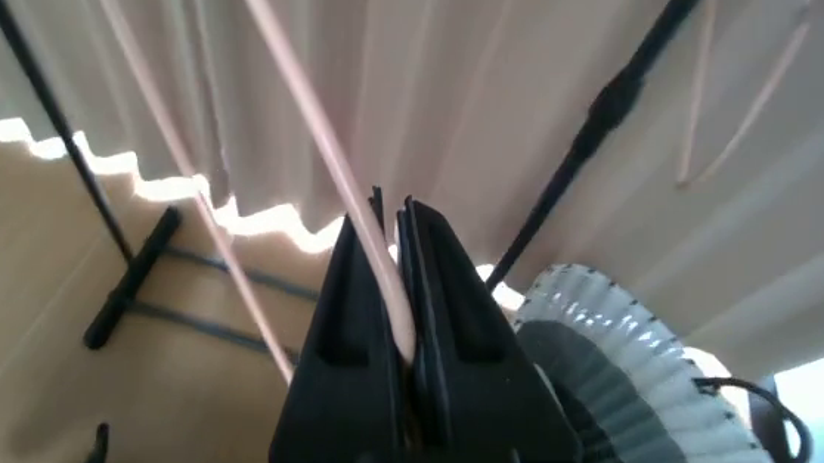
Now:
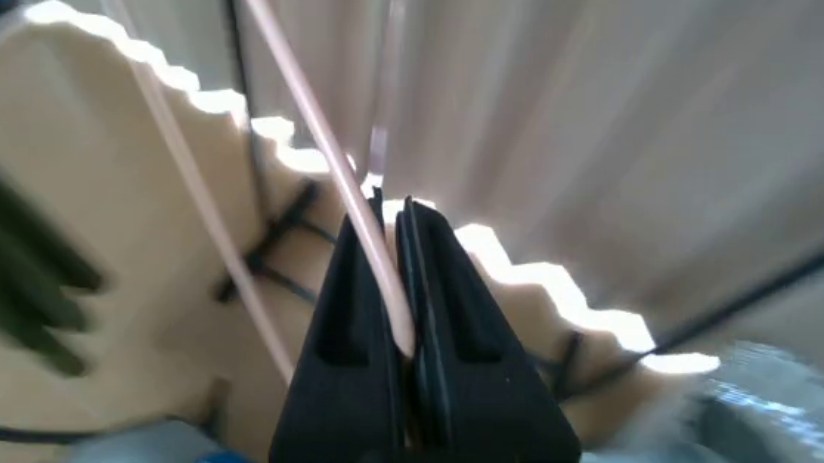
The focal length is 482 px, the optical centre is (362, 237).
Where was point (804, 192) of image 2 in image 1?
[570, 134]
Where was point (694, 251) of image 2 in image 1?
[512, 201]
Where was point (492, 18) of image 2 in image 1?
[289, 24]
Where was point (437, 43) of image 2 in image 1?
[251, 54]
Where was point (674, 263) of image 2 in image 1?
[501, 216]
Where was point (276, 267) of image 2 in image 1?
[149, 300]
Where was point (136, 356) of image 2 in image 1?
[7, 426]
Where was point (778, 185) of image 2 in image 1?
[550, 131]
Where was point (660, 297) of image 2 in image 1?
[502, 249]
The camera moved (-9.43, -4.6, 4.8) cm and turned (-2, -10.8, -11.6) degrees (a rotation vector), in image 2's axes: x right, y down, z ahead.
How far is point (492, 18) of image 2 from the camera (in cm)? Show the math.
Same point in image 1: (289, 24)
Lens distortion: small
Without the rotation = (289, 24) rotated by (2, 10.8, 11.6) degrees = (426, 3)
Disparity in x = 426 - 492 = -66 px
Pixels from centre = 426 - 362 = 64 px
Depth = (focal length × move right - pixels from centre × move ahead) / disparity = (482 × (-9.43) - 64 × 4.8) / (-66) = (-4545.26 - 307.2) / (-66) = -4852.46 / (-66) = 73.5 cm
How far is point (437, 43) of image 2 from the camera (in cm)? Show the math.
Same point in image 1: (251, 54)
Lens distortion: small
Without the rotation = (251, 54) rotated by (2, 10.8, 11.6) degrees = (382, 29)
Disparity in x = 382 - 437 = -55 px
Pixels from centre = 382 - 362 = 20 px
Depth = (focal length × move right - pixels from centre × move ahead) / disparity = (482 × (-9.43) - 20 × 4.8) / (-55) = (-4545.26 - 96) / (-55) = -4641.26 / (-55) = 84.4 cm
